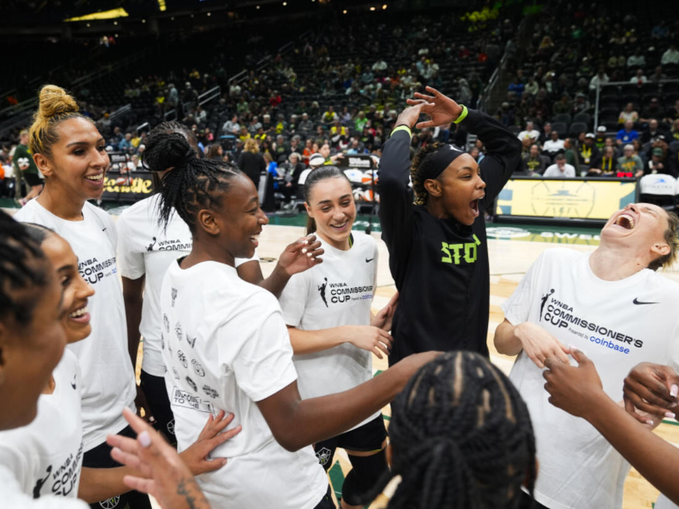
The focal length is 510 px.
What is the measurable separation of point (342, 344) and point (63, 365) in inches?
45.3

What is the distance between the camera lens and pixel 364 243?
7.84 ft

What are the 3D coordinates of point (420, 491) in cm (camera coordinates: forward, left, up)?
(81, -13, -37)

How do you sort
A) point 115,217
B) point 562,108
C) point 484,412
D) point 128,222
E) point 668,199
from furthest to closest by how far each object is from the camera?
point 562,108
point 115,217
point 668,199
point 128,222
point 484,412

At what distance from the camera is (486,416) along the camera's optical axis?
0.82 metres

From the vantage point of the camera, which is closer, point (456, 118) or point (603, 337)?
point (603, 337)

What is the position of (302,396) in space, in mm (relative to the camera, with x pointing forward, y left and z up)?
(2193, 161, -609)

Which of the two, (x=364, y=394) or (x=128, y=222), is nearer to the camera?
(x=364, y=394)

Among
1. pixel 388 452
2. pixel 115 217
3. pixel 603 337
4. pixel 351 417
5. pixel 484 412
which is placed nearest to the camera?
pixel 484 412

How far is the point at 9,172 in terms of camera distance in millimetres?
14977

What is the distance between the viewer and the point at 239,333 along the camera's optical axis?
4.05 ft

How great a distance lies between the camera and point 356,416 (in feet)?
4.18

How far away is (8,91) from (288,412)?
32750 millimetres

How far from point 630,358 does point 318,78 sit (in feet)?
72.0

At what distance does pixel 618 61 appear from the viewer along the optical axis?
15633mm

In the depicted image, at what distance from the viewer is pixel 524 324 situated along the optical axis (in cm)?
165

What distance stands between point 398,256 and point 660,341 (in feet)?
2.98

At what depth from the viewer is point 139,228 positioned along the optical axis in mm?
2281

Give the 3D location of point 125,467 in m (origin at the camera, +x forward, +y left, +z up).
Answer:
(1.39, 0.59, -0.59)

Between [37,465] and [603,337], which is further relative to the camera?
[603,337]

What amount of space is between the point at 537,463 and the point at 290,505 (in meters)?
0.73

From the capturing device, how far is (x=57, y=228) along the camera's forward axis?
193 cm

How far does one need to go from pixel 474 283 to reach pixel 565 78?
51.0ft
